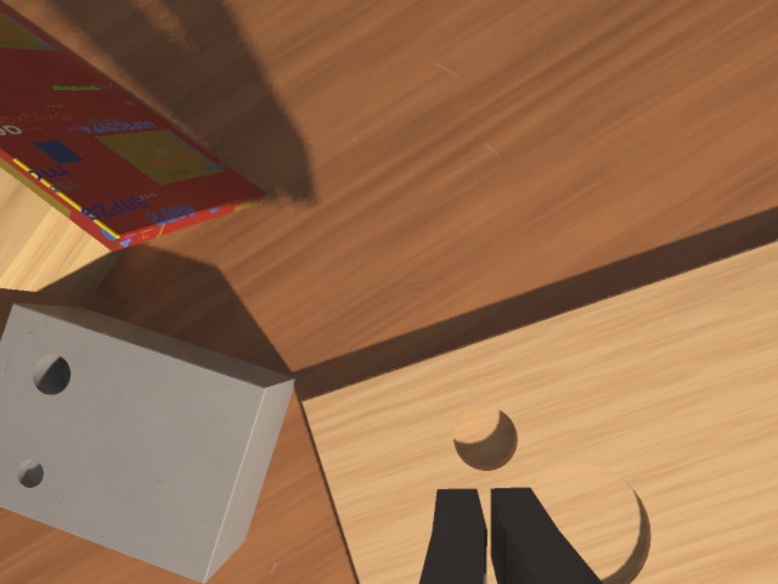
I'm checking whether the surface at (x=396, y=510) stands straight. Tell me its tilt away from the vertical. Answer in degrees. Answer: about 90°
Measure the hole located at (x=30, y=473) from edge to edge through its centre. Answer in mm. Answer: about 9 millimetres
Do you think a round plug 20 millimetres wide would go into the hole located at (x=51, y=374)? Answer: no
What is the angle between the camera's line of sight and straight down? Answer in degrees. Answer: about 7°
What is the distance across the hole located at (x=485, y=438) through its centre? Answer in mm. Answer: about 22 millimetres
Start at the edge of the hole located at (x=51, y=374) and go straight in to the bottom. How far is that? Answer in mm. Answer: about 16 millimetres
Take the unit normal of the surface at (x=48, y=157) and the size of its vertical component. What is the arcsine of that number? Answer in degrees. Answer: about 28°
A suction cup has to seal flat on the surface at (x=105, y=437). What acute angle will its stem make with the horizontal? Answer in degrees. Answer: about 90°
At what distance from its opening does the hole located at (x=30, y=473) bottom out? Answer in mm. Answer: about 4 millimetres
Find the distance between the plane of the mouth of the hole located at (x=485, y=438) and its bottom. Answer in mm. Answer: about 8 millimetres
